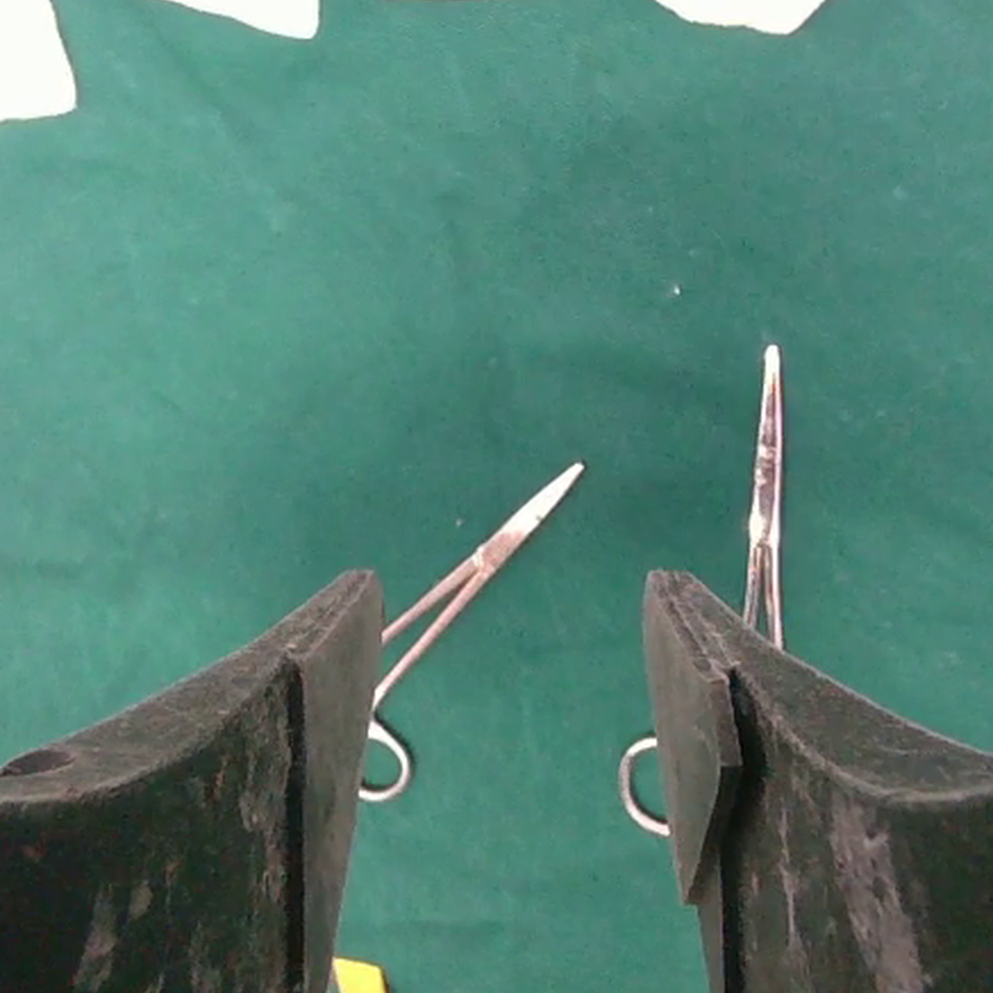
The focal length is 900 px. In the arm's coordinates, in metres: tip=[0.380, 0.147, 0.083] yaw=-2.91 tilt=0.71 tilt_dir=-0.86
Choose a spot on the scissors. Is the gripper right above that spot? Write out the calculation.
Scissors: pixel (762, 576)
Where the gripper would land: (621, 488)
Offset right in the image ≈ 0.034 m
Offset up in the image ≈ -0.017 m
Image right, in the arm's axes = (cos(yaw), sin(yaw)) = (cos(-2.91), sin(-2.91)) = (-0.973, -0.230)
Image up, in the arm's axes = (-sin(yaw), cos(yaw)) = (0.230, -0.973)
Move = offset right · image right + offset up · image up = 0.034 · (-0.973, -0.230) + (-0.017) · (0.230, -0.973) = (-0.037, 0.009) m
New position = tip + move = (0.380, 0.147) + (-0.037, 0.009) = (0.343, 0.156) m
Distance to move = √((-0.037)² + 0.009²) = 0.038 m
Lined up (within 0.02 m)? 0.038 ≥ 0.02, so no
